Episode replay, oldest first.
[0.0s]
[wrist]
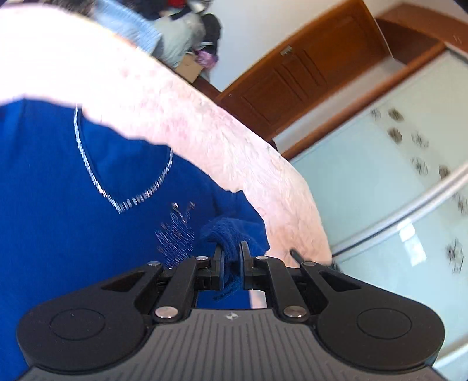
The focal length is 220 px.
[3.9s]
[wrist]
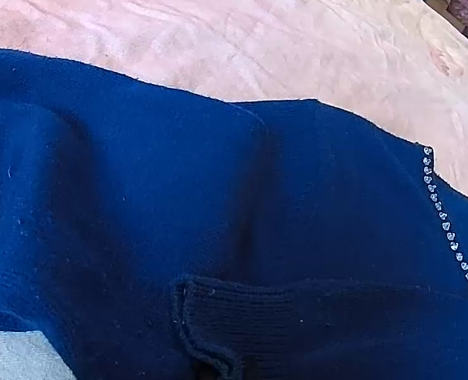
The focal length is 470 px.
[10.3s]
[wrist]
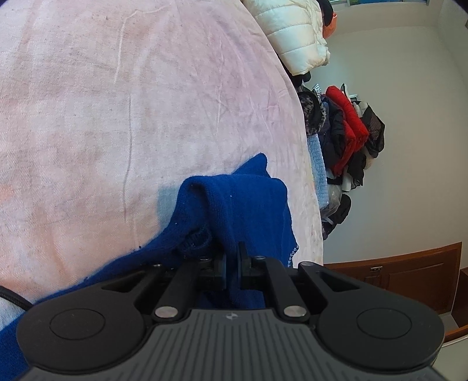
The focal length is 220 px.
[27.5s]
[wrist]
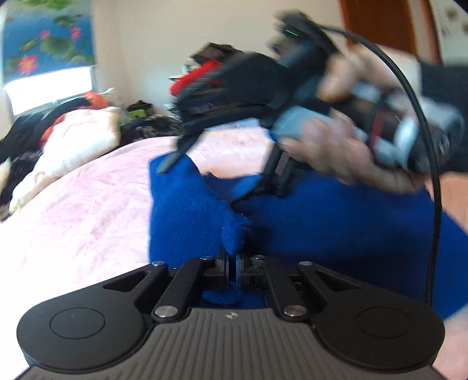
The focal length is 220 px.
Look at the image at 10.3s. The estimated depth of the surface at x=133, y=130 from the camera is 109 millimetres.
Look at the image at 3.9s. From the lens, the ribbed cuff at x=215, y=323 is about 150 millimetres away.
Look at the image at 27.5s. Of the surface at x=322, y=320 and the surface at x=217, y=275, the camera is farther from the surface at x=217, y=275.
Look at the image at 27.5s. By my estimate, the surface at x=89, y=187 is 387 millimetres from the camera.
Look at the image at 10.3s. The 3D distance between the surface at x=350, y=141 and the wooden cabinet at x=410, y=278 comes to 1782 millimetres.
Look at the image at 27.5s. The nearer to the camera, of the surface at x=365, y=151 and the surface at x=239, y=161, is the surface at x=365, y=151.
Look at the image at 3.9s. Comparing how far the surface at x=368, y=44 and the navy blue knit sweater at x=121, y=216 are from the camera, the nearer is the navy blue knit sweater at x=121, y=216.
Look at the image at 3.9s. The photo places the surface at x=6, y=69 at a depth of 174 millimetres.
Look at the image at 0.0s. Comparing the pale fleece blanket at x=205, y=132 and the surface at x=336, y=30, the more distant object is the surface at x=336, y=30.
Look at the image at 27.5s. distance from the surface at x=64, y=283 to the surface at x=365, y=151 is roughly 297 millimetres
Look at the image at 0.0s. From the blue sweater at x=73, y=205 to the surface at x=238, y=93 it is 2379 millimetres.
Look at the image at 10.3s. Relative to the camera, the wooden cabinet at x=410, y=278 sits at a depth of 1714 millimetres.
